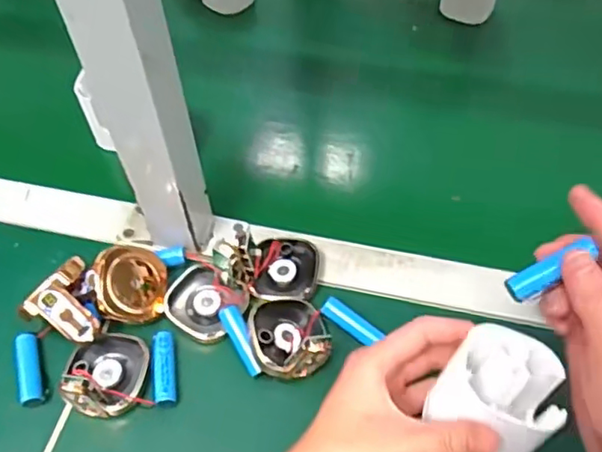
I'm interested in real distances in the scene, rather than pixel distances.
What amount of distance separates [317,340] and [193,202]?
14.2 cm

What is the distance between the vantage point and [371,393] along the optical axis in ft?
1.04

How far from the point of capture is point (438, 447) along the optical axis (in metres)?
0.29

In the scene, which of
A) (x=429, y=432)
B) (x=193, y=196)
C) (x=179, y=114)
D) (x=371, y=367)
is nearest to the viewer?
(x=429, y=432)

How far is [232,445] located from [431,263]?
0.20 m

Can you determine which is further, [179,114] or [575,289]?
[179,114]

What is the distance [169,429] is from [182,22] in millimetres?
450

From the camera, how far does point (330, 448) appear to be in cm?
30.4

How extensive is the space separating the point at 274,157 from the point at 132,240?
0.30 meters

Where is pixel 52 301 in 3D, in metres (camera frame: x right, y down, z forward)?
(-0.165, 0.050, 0.388)

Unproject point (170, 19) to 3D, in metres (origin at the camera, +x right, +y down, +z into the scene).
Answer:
(-0.144, -0.227, 0.641)

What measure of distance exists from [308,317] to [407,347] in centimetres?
9.4

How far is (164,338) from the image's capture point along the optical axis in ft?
1.33

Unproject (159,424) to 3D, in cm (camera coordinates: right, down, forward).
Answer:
(-9.3, 13.1, 38.6)

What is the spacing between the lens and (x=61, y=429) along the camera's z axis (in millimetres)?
383

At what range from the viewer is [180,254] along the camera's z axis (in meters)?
0.45

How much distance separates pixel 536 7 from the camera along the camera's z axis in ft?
2.15

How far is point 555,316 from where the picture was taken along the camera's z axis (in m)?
0.32

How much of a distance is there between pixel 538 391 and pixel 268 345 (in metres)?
0.17

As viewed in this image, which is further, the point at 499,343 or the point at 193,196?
the point at 193,196

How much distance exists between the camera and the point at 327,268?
0.45 m

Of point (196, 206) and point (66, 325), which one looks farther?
point (196, 206)

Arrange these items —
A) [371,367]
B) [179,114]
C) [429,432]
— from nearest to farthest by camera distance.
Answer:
[429,432]
[371,367]
[179,114]
